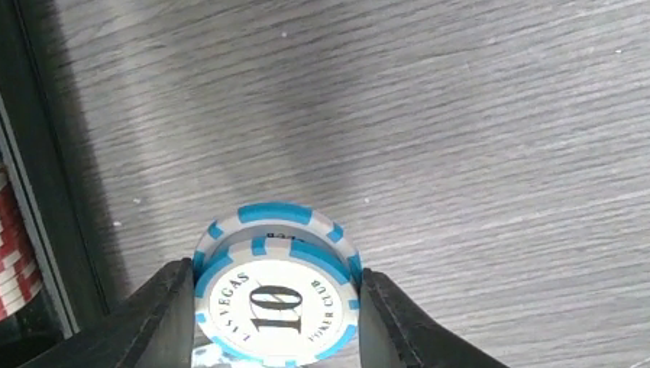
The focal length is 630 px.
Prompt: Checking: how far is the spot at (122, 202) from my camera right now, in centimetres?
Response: Around 19.1 centimetres.

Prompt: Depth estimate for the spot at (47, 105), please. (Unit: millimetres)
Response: 159 millimetres from the camera.

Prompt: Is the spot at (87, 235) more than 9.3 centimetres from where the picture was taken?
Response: yep

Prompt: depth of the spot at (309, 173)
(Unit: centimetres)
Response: About 18.2 centimetres.

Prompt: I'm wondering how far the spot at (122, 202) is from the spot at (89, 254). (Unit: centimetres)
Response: Just about 1.9 centimetres.

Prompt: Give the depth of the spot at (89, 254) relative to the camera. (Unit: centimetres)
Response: Close to 18.3 centimetres.

